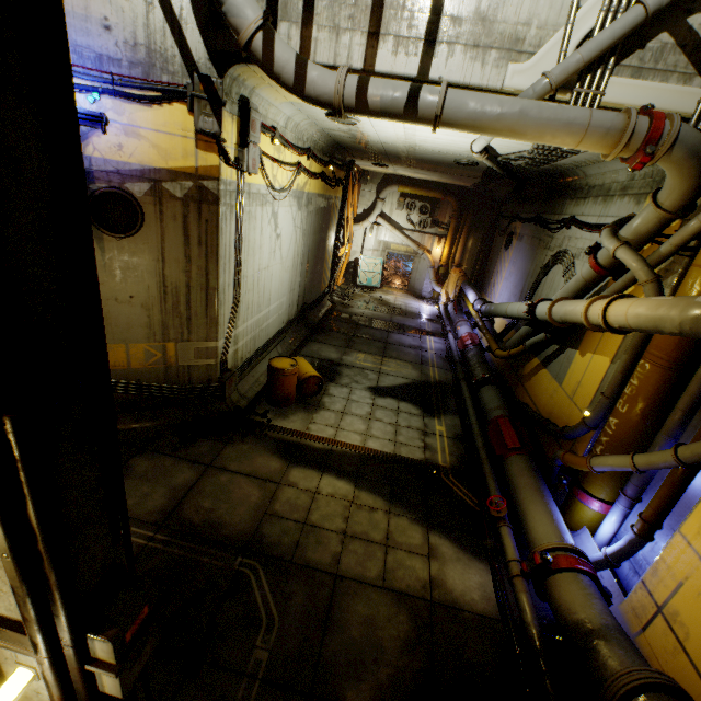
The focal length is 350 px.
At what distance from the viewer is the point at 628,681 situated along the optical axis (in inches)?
147

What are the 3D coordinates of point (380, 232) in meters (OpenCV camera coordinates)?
(1.99, -7.79, 23.19)

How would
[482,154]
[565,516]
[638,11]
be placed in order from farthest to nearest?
[482,154] → [565,516] → [638,11]

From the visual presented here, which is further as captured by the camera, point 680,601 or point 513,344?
point 513,344

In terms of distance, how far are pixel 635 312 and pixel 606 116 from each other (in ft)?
8.82

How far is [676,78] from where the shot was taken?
4887 millimetres

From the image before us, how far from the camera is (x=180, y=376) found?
7.79 metres

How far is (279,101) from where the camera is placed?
7.74 metres

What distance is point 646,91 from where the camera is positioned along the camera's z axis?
16.1 feet

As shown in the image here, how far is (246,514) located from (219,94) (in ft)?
23.4

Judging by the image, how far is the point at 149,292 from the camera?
22.4ft

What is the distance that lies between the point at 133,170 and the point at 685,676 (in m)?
10.7

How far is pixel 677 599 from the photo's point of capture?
4680 mm

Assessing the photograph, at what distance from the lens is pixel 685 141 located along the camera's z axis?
4.68 m

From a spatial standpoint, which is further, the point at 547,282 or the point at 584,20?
the point at 547,282

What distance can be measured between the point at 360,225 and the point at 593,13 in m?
18.5

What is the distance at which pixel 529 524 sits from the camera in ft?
21.0

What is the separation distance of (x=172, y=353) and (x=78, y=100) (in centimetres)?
444

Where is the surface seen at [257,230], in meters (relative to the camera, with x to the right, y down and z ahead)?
(-2.28, -2.95, 8.62)

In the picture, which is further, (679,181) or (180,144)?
(180,144)

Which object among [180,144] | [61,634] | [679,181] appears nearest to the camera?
[61,634]

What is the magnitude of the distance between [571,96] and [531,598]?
296 inches

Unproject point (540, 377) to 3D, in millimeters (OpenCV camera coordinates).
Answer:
(5426, 766, 10008)
